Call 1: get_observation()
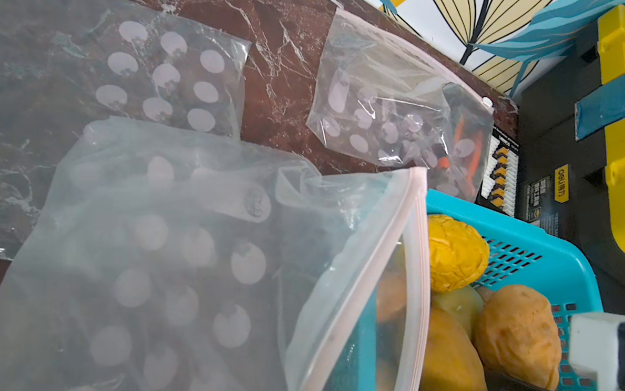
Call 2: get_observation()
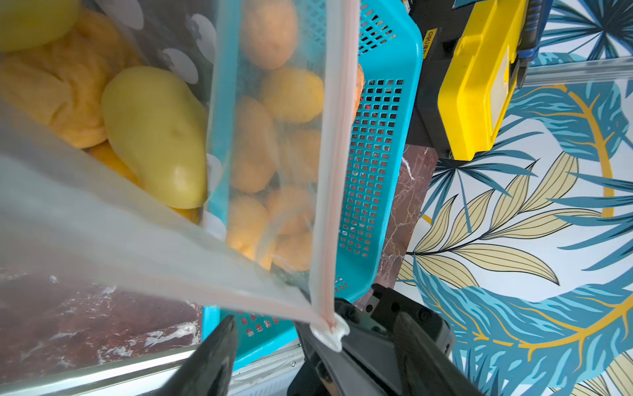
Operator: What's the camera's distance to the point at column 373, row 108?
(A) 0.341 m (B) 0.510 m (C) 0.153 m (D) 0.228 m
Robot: (A)
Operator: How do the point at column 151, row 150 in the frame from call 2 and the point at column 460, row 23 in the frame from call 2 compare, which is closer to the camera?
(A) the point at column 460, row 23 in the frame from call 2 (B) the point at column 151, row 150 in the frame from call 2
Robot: (B)
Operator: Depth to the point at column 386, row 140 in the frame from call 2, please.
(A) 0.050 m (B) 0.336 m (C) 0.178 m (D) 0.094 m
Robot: (B)
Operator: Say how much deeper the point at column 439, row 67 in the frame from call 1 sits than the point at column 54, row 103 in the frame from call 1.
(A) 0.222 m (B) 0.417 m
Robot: (A)
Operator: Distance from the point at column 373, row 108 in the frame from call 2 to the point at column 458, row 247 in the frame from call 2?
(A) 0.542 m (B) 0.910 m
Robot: (A)
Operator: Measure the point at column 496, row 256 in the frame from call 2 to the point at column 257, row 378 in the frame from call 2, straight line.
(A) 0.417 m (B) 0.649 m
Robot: (B)
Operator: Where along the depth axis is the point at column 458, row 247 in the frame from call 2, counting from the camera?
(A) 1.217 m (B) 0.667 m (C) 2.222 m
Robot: (B)
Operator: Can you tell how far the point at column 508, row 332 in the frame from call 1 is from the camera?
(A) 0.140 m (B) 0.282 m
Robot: (B)
